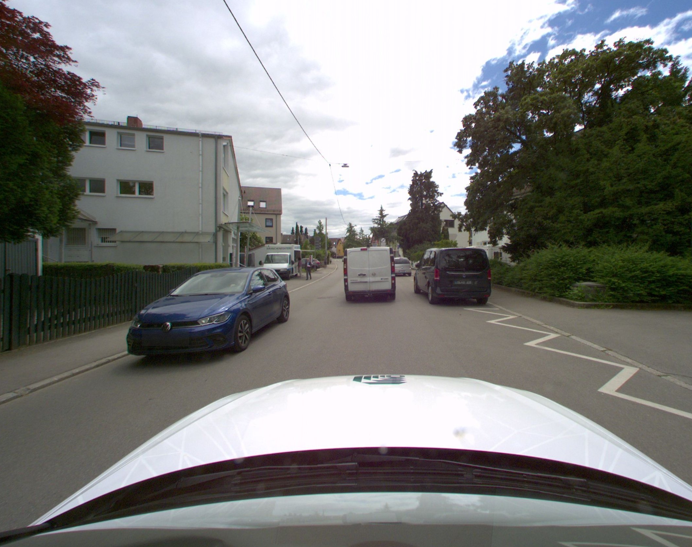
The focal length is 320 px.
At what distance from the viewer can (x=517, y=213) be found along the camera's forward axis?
496 inches

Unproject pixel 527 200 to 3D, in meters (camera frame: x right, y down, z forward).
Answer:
(7.55, -3.00, 12.31)

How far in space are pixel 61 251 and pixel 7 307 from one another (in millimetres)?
12382

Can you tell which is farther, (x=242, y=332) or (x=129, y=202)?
(x=129, y=202)

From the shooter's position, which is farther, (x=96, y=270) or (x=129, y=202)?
(x=129, y=202)

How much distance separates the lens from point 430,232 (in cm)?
4290

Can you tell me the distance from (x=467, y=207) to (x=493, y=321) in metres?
10.7

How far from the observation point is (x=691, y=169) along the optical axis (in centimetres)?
923

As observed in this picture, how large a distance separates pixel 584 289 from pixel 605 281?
1.92 feet

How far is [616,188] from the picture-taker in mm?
9439

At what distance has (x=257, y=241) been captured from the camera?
1599 inches

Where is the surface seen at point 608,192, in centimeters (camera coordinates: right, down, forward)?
(851, -257, 937)

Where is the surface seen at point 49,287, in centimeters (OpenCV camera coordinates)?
(-573, 24, 682)

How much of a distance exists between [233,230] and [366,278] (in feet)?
50.6

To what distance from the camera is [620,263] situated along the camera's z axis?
8271 mm

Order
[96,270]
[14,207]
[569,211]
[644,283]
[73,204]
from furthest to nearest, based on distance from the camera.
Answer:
[96,270] > [569,211] > [644,283] > [73,204] > [14,207]

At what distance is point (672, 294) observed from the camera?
8.05 m

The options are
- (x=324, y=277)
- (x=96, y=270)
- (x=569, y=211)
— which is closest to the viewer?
(x=569, y=211)

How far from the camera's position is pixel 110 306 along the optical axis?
27.3 ft

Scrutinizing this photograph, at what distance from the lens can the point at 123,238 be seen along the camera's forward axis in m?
17.4

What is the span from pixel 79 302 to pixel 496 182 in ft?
48.8

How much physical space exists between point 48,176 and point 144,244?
13782mm

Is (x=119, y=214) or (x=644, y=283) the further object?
(x=119, y=214)
